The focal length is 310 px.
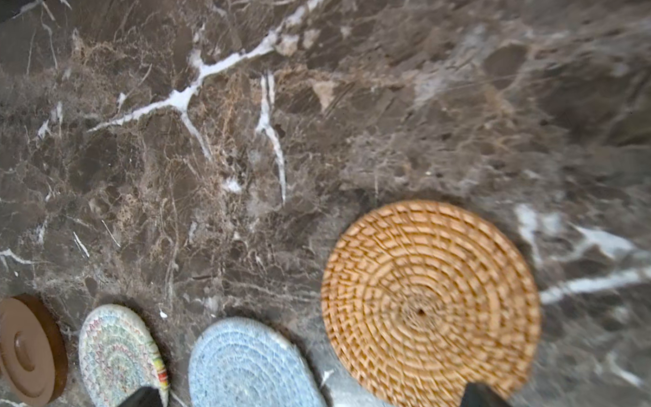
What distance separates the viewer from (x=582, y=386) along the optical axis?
14.2cm

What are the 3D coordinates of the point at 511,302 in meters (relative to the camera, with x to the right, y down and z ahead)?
(0.086, 0.043, 0.147)

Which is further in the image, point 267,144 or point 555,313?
point 267,144

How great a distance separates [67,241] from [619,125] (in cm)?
38.1

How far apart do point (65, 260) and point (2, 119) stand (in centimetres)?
14.4

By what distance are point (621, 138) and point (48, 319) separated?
0.435 meters

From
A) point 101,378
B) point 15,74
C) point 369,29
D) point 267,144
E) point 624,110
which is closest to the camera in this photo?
point 624,110

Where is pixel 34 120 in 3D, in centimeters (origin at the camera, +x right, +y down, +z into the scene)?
(-26.2, -6.9, 27.2)

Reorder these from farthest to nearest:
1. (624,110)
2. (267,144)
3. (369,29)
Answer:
1. (267,144)
2. (369,29)
3. (624,110)

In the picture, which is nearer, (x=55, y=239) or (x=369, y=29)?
(x=369, y=29)

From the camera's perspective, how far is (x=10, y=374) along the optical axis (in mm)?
307

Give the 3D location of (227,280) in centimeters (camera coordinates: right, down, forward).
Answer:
(-6.8, 4.9, 20.9)

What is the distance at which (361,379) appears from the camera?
17.5 cm

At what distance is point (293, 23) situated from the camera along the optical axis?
0.180 meters

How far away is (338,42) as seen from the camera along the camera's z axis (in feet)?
0.564

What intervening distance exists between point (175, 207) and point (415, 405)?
0.637 feet

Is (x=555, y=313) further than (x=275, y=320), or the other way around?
(x=275, y=320)

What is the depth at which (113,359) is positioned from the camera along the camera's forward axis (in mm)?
248

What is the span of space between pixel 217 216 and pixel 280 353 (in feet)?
0.307

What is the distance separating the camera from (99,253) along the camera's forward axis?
25.4 centimetres

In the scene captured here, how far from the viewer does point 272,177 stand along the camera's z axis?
19.1cm

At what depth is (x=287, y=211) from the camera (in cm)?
18.9

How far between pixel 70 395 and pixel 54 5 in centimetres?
33.0
